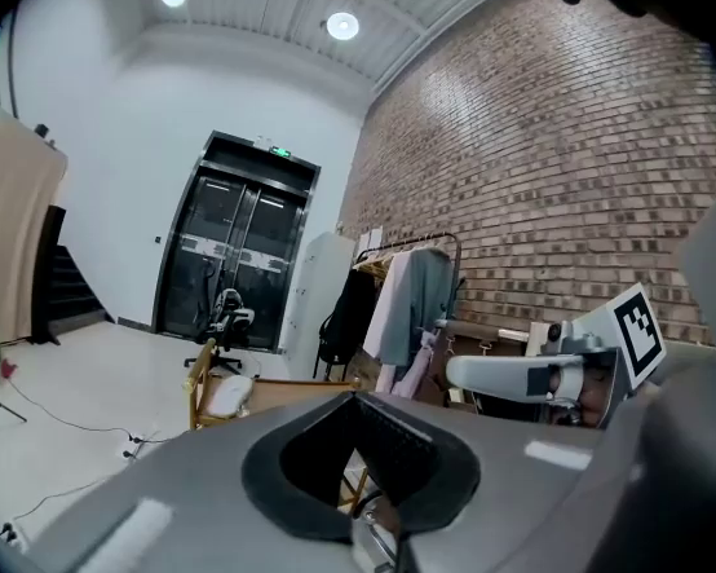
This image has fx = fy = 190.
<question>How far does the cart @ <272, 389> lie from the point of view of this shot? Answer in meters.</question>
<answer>0.65 meters</answer>
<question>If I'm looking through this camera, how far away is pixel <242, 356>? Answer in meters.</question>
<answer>2.33 meters</answer>
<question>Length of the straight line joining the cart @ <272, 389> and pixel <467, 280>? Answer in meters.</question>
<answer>1.13 meters</answer>
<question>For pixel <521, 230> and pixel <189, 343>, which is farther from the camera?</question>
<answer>pixel <189, 343></answer>
